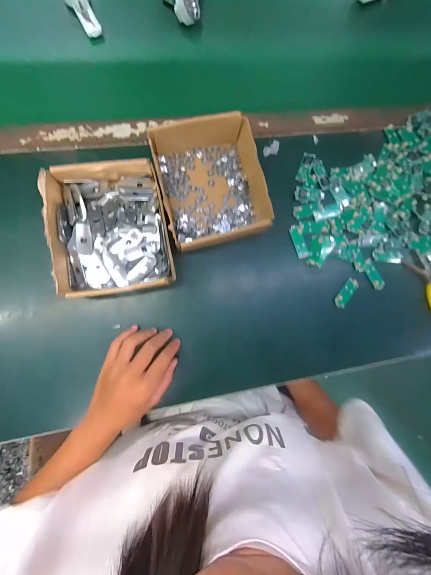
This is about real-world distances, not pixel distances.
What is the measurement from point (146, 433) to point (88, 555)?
14.6 cm

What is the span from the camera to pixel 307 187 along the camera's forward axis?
0.397 m

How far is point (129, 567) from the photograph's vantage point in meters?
0.184

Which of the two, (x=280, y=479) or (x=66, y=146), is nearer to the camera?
(x=280, y=479)

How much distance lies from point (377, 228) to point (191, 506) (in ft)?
1.476

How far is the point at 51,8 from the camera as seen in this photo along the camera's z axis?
40.2cm

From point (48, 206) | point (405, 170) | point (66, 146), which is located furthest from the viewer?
point (405, 170)

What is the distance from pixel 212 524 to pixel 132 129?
0.498 m

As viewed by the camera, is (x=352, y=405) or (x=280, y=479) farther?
(x=352, y=405)

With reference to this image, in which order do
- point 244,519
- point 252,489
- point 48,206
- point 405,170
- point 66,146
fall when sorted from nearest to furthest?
point 244,519
point 252,489
point 48,206
point 66,146
point 405,170

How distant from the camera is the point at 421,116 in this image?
422 millimetres

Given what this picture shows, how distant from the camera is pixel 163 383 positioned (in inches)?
12.64

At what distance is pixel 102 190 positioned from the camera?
1.105 feet

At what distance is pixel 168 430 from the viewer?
34.2cm

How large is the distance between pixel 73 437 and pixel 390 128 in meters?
0.676

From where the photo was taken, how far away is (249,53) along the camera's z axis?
1.405 ft

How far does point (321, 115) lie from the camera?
1.360 feet

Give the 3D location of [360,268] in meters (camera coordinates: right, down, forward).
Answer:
(0.239, -0.032, 0.398)

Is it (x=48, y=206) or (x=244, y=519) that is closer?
(x=244, y=519)

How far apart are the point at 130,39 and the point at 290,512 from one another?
0.681 metres

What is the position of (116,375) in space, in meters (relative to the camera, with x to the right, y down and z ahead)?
(-0.122, 0.109, 0.298)

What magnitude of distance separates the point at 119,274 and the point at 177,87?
377mm

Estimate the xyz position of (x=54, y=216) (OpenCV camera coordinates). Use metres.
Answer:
(-0.207, -0.092, 0.311)
